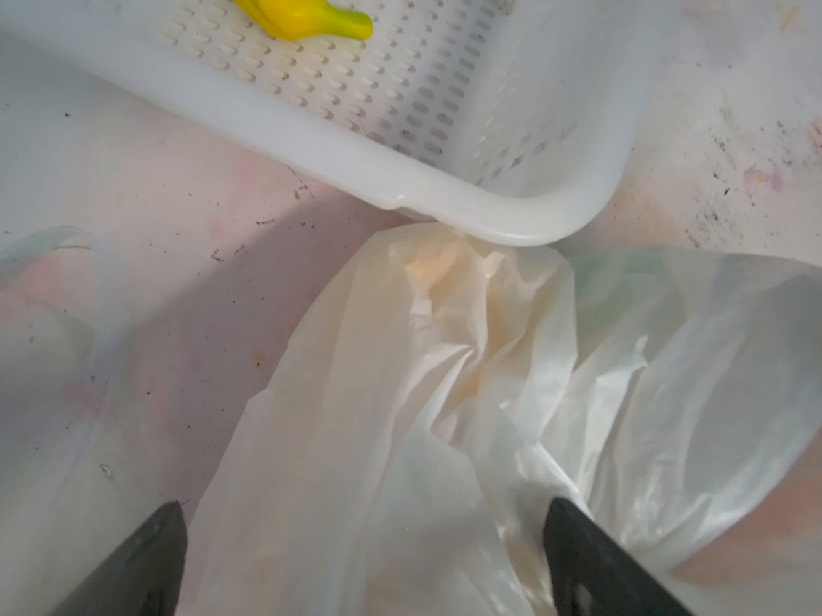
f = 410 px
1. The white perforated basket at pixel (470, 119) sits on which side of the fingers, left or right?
right
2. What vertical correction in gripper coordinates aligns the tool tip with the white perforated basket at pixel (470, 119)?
2.1 inches up
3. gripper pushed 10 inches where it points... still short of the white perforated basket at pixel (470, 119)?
nope
